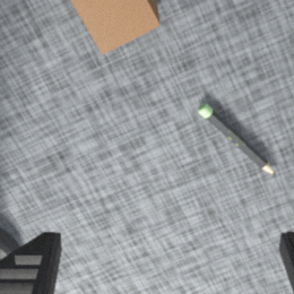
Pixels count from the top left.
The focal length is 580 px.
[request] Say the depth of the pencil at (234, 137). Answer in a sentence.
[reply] I'd say 0.449 metres.
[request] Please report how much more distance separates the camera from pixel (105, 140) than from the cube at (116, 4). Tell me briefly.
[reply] by 0.097 metres
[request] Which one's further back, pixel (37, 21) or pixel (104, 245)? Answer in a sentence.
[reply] Pixel (104, 245) is deeper.
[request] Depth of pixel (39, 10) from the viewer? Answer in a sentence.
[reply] The camera is 0.404 metres from pixel (39, 10).
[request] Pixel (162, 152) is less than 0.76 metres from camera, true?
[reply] yes
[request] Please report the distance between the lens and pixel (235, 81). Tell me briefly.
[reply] Close to 0.434 metres.
